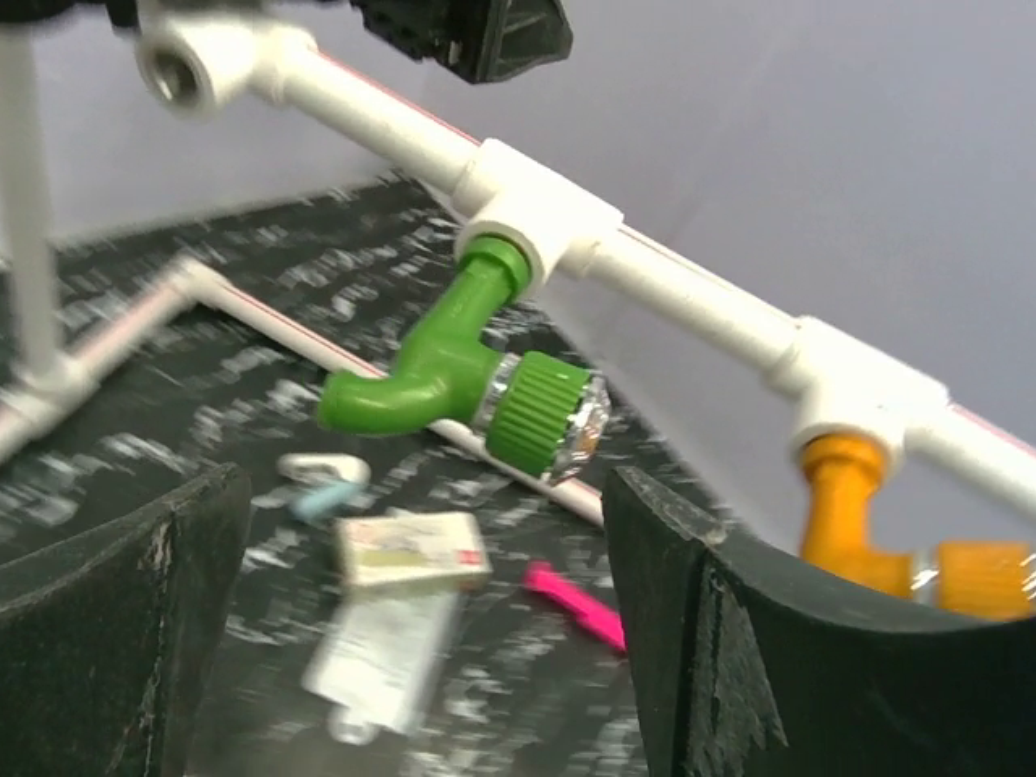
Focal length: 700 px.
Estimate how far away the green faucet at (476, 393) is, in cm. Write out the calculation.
Real size: about 6.9 cm
Opposite edges: (413, 328), (559, 480)
Size in pixels = sqrt((559 - 413)^2 + (480 - 328)^2) = 211 px
Distance from the camera = focal length * real size / size in pixels = 700 * 6.9 / 211 = 22.9 cm
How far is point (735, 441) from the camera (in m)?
0.74
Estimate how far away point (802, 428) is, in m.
0.27
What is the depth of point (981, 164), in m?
0.52
